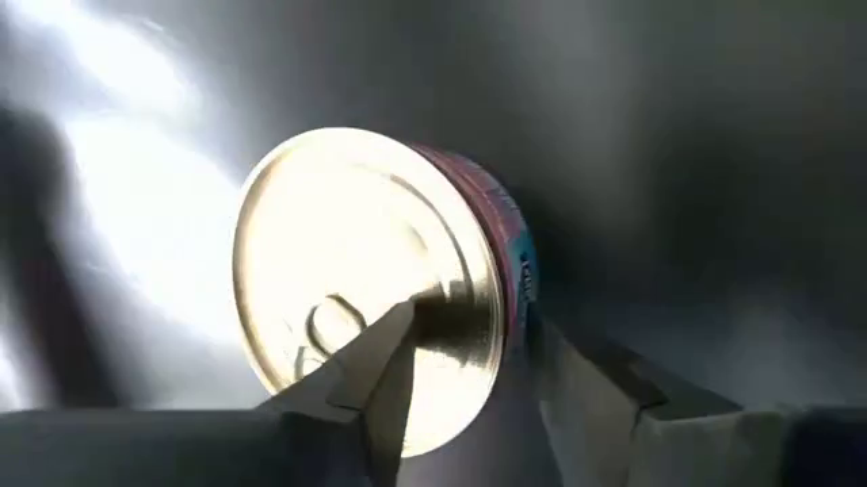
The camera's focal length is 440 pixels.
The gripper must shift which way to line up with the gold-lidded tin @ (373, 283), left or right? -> Left
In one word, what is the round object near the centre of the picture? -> Can
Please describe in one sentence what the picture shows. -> A sealed can with a gold-coloured pull-tab lid is positioned at the fingers of a gripper, above a grey surface with bright reflections.
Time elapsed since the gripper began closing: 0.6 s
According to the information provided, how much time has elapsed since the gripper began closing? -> 0.6 seconds
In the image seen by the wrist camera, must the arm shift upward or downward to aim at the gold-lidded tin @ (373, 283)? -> Up
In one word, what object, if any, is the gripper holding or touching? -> Can
